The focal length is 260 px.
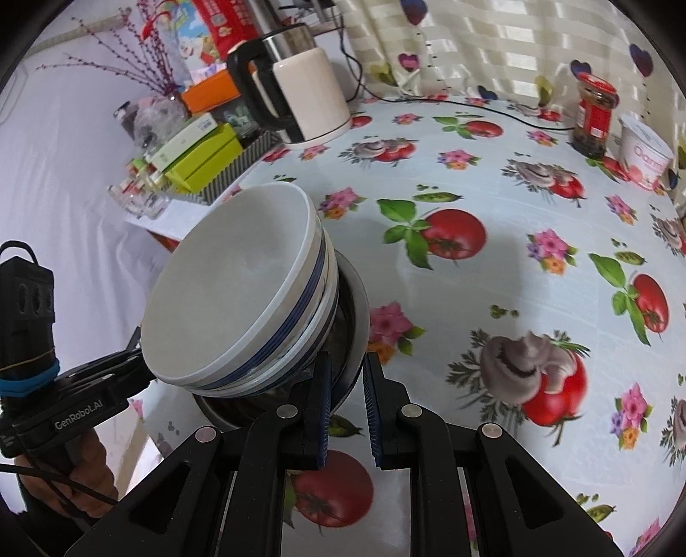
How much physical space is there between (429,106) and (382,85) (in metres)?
0.121

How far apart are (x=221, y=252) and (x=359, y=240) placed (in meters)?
0.154

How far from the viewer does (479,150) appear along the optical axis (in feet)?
0.960

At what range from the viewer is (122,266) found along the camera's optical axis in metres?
0.816

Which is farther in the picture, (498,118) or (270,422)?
(498,118)

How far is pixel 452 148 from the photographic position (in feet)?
1.019

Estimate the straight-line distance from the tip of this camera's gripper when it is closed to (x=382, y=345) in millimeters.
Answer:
84

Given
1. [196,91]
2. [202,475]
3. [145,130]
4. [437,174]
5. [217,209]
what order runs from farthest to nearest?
[145,130]
[196,91]
[437,174]
[217,209]
[202,475]

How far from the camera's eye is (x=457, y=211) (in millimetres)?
251

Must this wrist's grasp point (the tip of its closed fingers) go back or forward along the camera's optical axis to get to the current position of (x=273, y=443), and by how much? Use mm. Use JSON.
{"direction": "back", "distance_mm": 66}

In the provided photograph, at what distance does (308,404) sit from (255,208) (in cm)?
11.0

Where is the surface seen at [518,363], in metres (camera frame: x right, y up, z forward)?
(0.133, -0.054, 0.161)

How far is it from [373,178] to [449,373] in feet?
0.829

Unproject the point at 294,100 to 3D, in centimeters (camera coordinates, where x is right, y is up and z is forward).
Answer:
(-7.9, 31.7, 34.8)

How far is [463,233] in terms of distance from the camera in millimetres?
234

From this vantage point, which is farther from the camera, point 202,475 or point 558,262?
point 558,262

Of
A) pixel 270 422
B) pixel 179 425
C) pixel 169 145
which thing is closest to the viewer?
pixel 270 422

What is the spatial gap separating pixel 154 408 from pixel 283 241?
289mm

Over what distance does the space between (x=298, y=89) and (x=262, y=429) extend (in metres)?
0.459

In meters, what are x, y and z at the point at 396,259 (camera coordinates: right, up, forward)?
(0.052, 0.031, 0.244)

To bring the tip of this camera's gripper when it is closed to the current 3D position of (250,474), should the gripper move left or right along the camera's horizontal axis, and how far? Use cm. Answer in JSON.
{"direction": "left", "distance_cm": 2.3}

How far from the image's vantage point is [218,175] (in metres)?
0.432

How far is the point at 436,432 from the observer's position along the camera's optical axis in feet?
0.212

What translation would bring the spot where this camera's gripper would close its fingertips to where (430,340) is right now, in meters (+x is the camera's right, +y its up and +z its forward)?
(0.068, -0.002, 0.066)

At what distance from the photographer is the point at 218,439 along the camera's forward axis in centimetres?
6.2

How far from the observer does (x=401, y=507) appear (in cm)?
13.6

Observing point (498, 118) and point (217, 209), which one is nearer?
point (217, 209)
